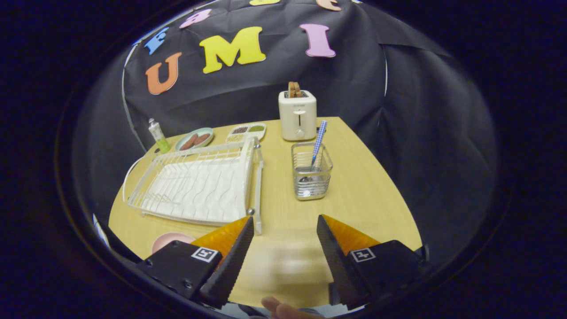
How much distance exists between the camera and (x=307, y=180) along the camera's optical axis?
289 millimetres

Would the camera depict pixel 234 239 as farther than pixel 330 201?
No

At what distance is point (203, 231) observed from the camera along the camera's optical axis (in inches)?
9.17

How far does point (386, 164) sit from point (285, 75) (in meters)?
0.84

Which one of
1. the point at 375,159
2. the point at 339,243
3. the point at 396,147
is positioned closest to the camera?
the point at 339,243

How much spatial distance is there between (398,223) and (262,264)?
0.946ft

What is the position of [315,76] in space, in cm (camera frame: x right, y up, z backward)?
(14.7, 52.2, -60.6)

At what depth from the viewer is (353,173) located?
35.7cm

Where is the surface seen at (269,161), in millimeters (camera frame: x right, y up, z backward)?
(-54, 6, -424)

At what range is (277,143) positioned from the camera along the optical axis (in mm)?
503

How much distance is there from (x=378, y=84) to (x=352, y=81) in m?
0.18

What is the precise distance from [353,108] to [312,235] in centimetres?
80.1

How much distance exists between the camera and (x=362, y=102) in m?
0.70

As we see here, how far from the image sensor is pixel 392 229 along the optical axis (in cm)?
20.0

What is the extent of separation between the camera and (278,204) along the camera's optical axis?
0.30 m

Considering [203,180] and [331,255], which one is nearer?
[331,255]

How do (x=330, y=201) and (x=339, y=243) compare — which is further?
(x=330, y=201)

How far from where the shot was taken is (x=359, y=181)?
32.9cm

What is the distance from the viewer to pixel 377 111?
72.5cm

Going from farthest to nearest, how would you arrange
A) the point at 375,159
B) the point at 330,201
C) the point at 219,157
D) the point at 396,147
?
the point at 396,147 > the point at 219,157 > the point at 375,159 > the point at 330,201

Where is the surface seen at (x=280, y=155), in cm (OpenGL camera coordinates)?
(-2.2, 2.6, -44.2)

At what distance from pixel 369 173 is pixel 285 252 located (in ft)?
1.00

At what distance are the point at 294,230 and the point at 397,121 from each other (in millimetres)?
822
